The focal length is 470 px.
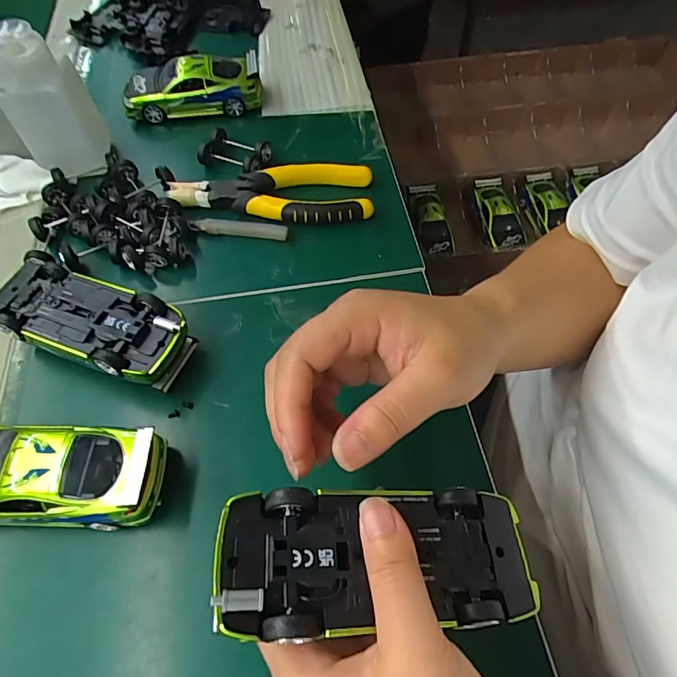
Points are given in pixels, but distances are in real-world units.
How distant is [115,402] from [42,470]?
68 millimetres

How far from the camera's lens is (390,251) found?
36.3cm

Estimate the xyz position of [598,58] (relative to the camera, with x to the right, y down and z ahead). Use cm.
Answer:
(46.6, -50.0, 83.4)

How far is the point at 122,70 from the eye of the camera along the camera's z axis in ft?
1.669

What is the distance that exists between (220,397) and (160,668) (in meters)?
0.145

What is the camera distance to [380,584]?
0.546 feet

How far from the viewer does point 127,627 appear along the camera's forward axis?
0.238 meters

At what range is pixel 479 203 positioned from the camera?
0.663m

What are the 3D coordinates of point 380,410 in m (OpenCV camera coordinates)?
(0.017, 0.029, 0.187)

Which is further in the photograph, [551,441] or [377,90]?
[377,90]

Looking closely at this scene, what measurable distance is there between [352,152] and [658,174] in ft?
0.801

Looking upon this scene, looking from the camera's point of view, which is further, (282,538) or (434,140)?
(434,140)

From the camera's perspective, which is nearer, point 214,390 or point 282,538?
point 282,538

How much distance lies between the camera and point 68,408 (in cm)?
30.0

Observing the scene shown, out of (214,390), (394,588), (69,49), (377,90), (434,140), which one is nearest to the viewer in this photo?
(394,588)

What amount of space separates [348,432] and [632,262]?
229mm

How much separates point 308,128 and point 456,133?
42.4 centimetres

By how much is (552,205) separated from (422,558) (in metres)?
0.607

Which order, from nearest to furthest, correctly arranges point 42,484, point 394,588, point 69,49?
point 394,588 → point 42,484 → point 69,49

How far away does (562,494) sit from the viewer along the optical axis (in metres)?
0.310

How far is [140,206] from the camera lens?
0.364m

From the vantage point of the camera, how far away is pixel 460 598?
7.28 inches

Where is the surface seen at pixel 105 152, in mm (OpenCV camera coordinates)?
(-199, -159, 397)
